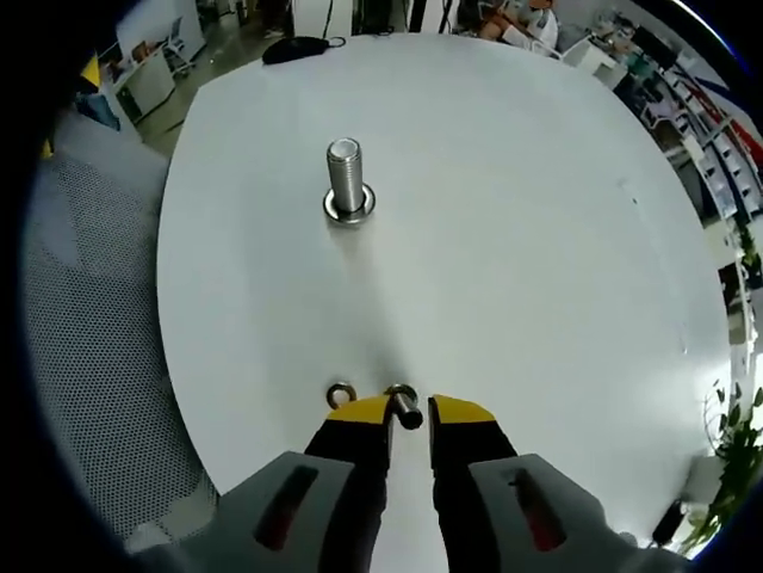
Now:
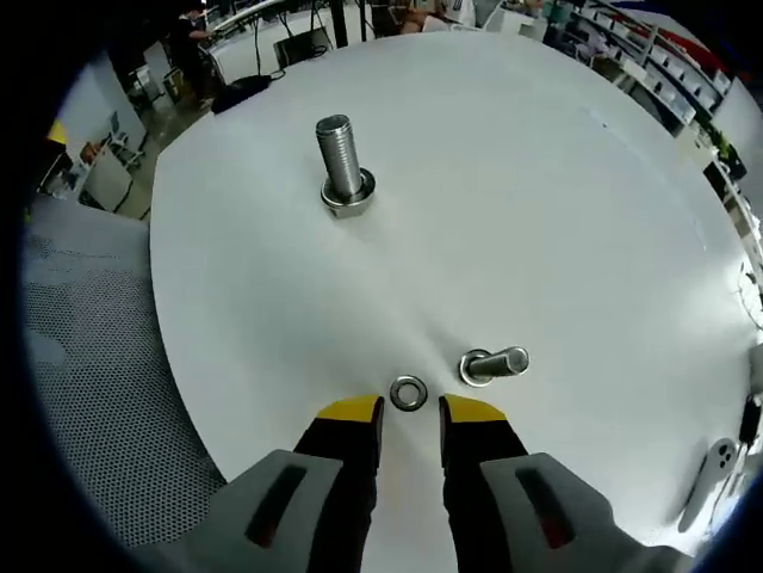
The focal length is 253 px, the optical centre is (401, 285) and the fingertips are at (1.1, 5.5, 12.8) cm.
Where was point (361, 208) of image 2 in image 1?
[358, 225]
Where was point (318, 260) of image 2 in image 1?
[307, 262]
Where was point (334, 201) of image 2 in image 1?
[334, 213]
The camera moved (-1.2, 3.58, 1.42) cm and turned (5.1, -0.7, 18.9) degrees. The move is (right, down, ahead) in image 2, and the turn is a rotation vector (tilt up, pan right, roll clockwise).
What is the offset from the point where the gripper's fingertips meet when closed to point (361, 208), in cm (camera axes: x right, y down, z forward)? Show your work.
In image 1: (358, 225)
Lens distortion: small
With the camera's turn undone = (358, 225) rotated by (-5.1, 0.7, -18.9) degrees = (349, 264)
Parallax in y = 264 - 208 = 56 px
Pixels from centre = 264 - 285 = -21 px
Depth = (focal length * move down - pixels from centre * move ahead) / parallax = (253 * 3.58 - (-21) * 1.42) / 56 = (905.74 - (-29.82)) / 56 = 935.56 / 56 = 16.7 cm
Right of the camera: about -2.7 cm
Down from the camera: about -5.3 cm
Offset = (right, down, depth) - fingertips = (-2.7, -5.3, 16.7) - (1.1, 5.5, 12.8) = (-3.8, -10.8, 3.9) cm
Between the fingers? no
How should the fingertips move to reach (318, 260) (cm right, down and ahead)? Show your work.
In image 1: (307, 262)
Lens distortion: small
With the camera's turn undone = (307, 262) rotated by (-5.1, 0.7, -18.9) degrees = (312, 315)
Parallax in y = 315 - 260 = 55 px
Pixels from centre = 315 - 285 = 30 px
Depth = (focal length * move down - pixels from centre * move ahead) / parallax = (253 * 3.58 - 30 * 1.42) / 55 = (905.74 - 42.6) / 55 = 863.14 / 55 = 15.7 cm
Right of the camera: about -5.4 cm
Down from the camera: about -1.6 cm
Offset = (right, down, depth) - fingertips = (-5.4, -1.6, 15.7) - (1.1, 5.5, 12.8) = (-6.5, -7.1, 2.9) cm
Between the fingers? no
